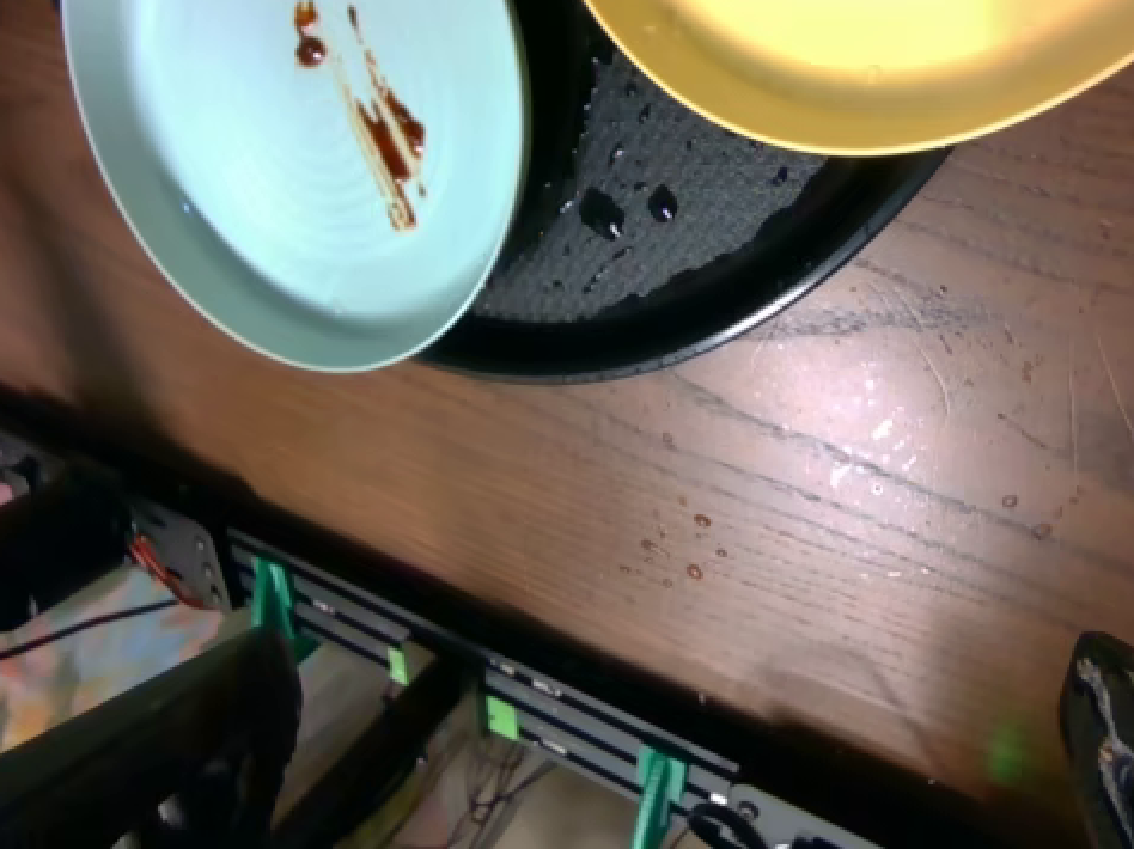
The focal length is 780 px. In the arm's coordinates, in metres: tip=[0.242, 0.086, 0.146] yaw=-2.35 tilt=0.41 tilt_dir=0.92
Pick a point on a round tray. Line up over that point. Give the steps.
Round tray: pixel (625, 288)
Where the gripper would land: (892, 301)
Error right in the image ≈ -0.086 m
Error up in the image ≈ -0.007 m
Image right, in the arm's axes = (cos(yaw), sin(yaw)) = (cos(-2.35), sin(-2.35)) = (-0.703, -0.711)
Image up, in the arm's axes = (-sin(yaw), cos(yaw)) = (0.711, -0.703)
Move = error right · image right + error up · image up = -0.086 · (-0.703, -0.711) + (-0.007) · (0.711, -0.703) = (0.055, 0.066) m
Target = tip + move = (0.242, 0.086) + (0.055, 0.066) = (0.297, 0.152) m
Length of the move = √(0.055² + 0.066²) = 0.086 m
Lined up before moving (within 0.02 m)? 0.086 ≥ 0.02, so no
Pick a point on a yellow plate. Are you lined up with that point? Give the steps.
Yellow plate: pixel (833, 70)
Where the gripper would land: (892, 301)
Error right in the image ≈ -0.019 m
Error up in the image ≈ 0.062 m
Image right, in the arm's axes = (cos(yaw), sin(yaw)) = (cos(-2.35), sin(-2.35)) = (-0.703, -0.711)
Image up, in the arm's axes = (-sin(yaw), cos(yaw)) = (0.711, -0.703)
Move = error right · image right + error up · image up = -0.019 · (-0.703, -0.711) + 0.062 · (0.711, -0.703) = (0.057, -0.030) m
Target = tip + move = (0.242, 0.086) + (0.057, -0.030) = (0.299, 0.056) m
Length of the move = √(0.057² + (-0.030)²) = 0.064 m
Lined up (within 0.02 m)? 0.064 ≥ 0.02, so no
